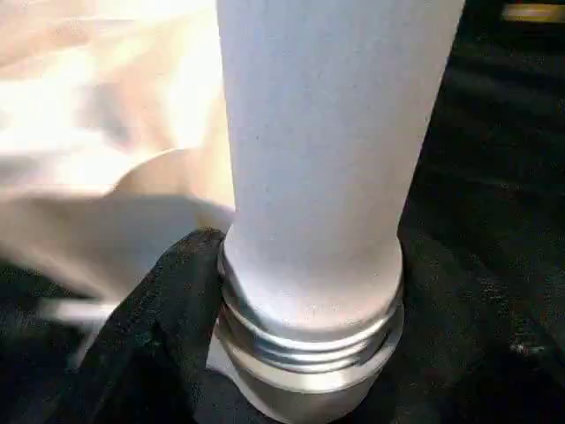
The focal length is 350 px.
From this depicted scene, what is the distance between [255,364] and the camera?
8.9 centimetres

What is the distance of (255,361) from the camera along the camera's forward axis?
0.09 m

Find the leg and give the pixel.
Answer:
(322,150)

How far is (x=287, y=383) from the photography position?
85 millimetres
